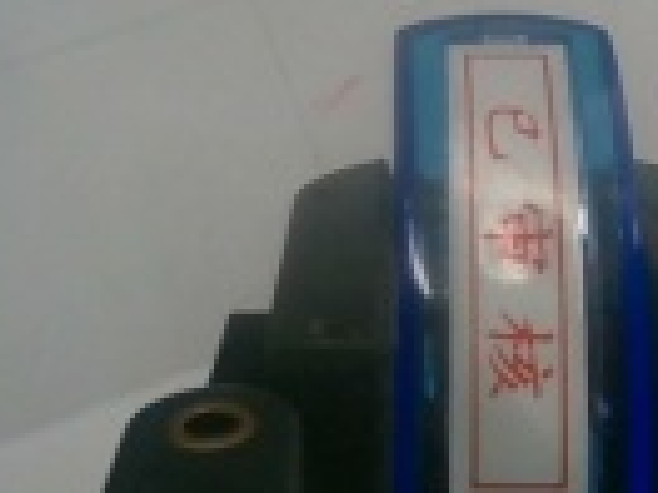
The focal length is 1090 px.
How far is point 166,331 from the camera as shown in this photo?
0.747 ft

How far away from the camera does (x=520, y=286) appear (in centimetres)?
8.1

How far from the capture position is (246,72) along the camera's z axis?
25.8cm

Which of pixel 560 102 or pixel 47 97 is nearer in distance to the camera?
pixel 560 102

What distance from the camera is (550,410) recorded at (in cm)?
7.8

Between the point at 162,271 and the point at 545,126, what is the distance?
161mm

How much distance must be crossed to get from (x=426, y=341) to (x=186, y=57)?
7.64 inches

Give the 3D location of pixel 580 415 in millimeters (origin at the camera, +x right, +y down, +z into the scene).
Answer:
(18, 12, 78)

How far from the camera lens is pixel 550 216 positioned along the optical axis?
8.2 cm

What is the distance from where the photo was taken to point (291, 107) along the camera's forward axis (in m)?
0.251

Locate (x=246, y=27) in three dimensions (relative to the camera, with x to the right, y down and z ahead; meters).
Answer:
(-0.020, -0.054, 0.265)

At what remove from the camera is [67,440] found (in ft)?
0.718

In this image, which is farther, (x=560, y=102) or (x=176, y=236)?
(x=176, y=236)

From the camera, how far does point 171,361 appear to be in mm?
224

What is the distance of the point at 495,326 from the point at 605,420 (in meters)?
0.010

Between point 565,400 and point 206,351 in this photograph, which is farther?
point 206,351

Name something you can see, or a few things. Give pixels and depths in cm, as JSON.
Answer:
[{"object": "blue rectangular plastic stamp", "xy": [520, 286], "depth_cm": 8.1}]

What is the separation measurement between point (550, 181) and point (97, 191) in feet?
0.587
